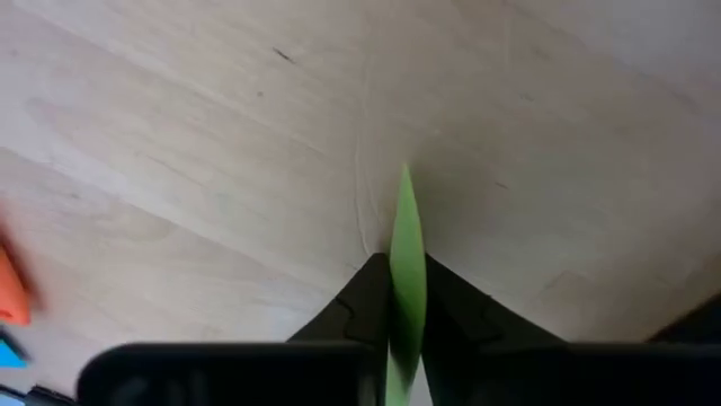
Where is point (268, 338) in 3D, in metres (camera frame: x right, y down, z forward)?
(-0.036, 0.051, 0.138)

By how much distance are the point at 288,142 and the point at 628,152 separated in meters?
0.075

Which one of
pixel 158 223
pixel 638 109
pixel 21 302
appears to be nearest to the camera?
pixel 638 109

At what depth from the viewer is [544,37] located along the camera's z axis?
0.221ft

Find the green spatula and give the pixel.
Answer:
(404, 244)

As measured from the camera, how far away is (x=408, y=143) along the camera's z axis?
84 mm

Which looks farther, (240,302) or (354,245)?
(240,302)

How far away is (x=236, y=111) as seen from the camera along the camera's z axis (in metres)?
0.089

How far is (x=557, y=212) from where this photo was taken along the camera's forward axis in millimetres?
86

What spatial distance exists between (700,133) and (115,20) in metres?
0.126

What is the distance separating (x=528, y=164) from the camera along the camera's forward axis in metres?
0.081

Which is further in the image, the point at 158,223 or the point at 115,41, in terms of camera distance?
the point at 158,223

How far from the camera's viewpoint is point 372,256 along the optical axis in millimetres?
102

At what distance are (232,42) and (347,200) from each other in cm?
4.5

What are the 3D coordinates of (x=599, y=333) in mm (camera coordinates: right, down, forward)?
(69, 37, 105)

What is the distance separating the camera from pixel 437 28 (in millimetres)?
70

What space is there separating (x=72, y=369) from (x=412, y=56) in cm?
23.3

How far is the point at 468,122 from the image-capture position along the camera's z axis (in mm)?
79
